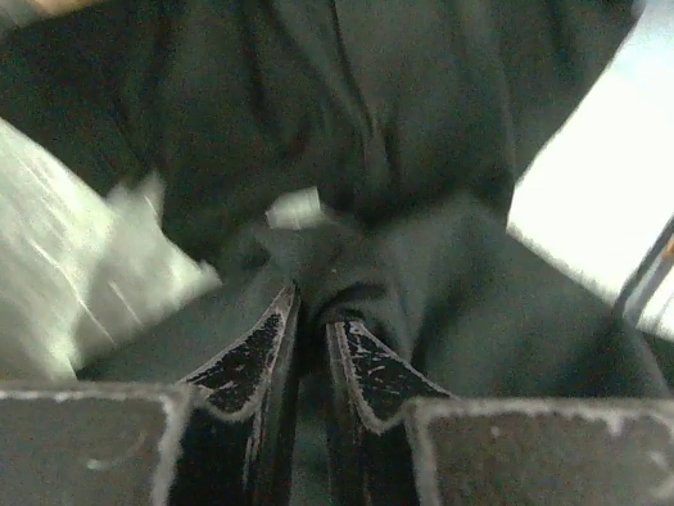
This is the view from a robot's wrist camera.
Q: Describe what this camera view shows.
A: A blurry view looks past a gripper's two dark fingers, with worn, speckled edges, at the bottom of the frame. Dark, creased fabric fills most of the view beyond them, bunched up near the fingertips. Pale areas show around the cloth on the left and right.
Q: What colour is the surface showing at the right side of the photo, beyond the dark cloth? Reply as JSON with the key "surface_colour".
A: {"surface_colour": "white"}
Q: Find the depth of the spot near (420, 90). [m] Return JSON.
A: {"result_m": 0.300}
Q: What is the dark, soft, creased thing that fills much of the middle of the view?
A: A piece of dark cloth
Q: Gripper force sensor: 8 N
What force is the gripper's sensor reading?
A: 8 N
